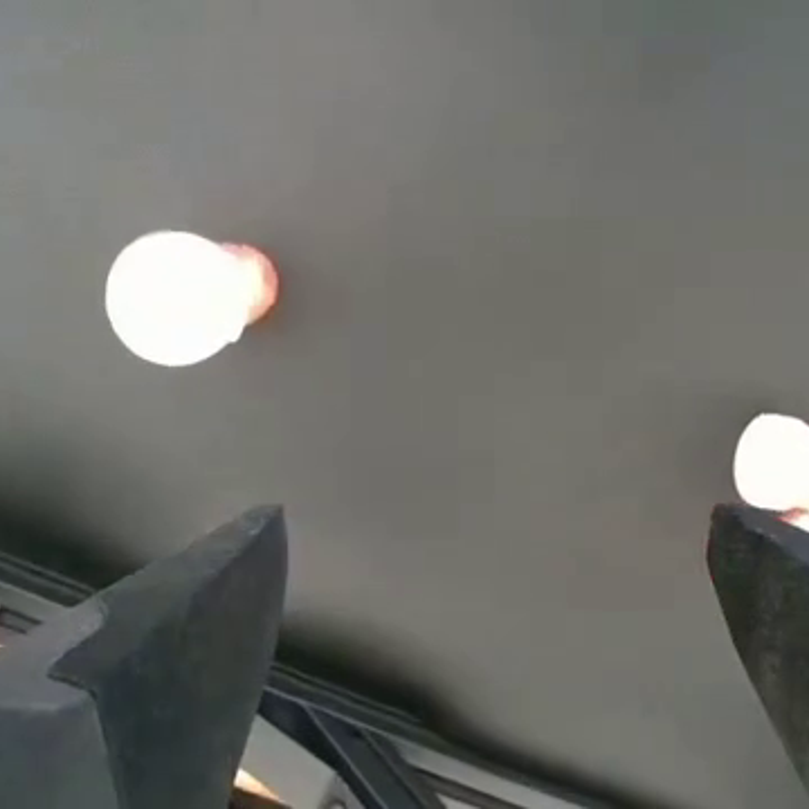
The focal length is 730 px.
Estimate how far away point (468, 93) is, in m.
0.198
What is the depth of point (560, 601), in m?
0.235
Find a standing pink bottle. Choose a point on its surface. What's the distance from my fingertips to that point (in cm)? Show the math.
Where the fingertips would meet: pixel (495, 538), depth ≈ 11.0 cm
Standing pink bottle: pixel (183, 293), depth ≈ 14.4 cm
Ahead = object depth − fingertip depth = 14.4 − 11.0 = 3.4 cm
Right of the fingertips ≈ -5.9 cm
Down from the fingertips ≈ -4.3 cm
Distance = √(ahead² + right² + down²) = √(3.4² + (-5.9)² + (-4.3)²) = 8.1 cm
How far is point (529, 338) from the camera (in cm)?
21.4
